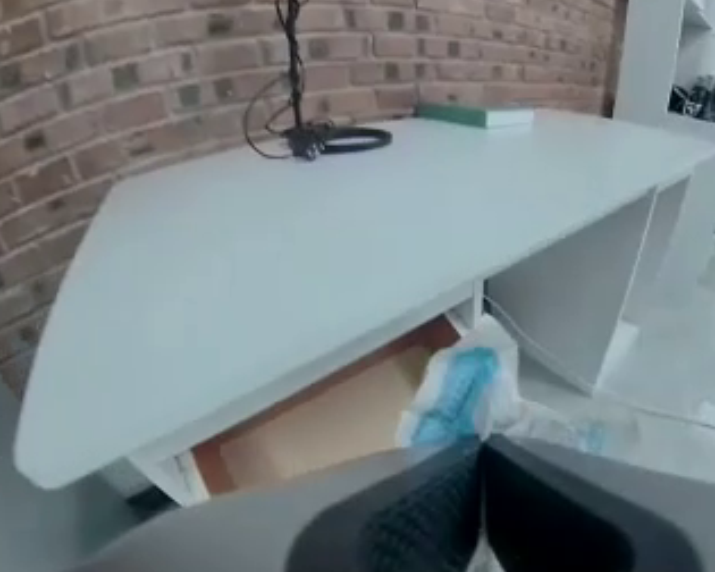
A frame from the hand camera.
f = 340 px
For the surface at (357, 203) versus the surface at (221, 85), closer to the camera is the surface at (357, 203).
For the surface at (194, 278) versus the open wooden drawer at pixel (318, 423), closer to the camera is the surface at (194, 278).
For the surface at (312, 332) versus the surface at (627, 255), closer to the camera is the surface at (312, 332).
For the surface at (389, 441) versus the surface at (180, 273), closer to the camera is the surface at (180, 273).
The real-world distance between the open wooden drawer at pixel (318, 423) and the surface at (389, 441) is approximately 78 millimetres.
